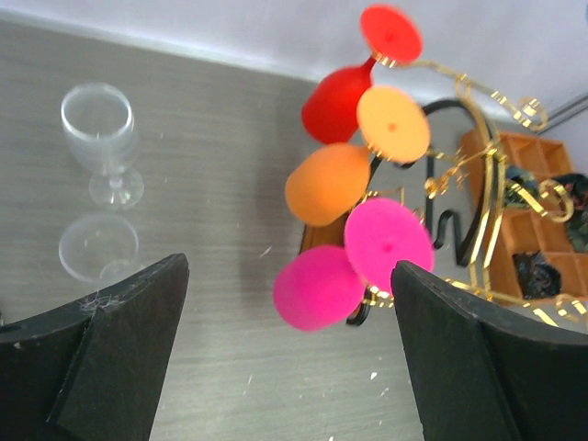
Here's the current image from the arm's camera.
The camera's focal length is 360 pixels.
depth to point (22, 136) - 18 inches
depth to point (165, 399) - 17 inches
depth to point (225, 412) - 18 inches
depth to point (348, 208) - 16 inches
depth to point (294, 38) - 24 inches
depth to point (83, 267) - 10 inches
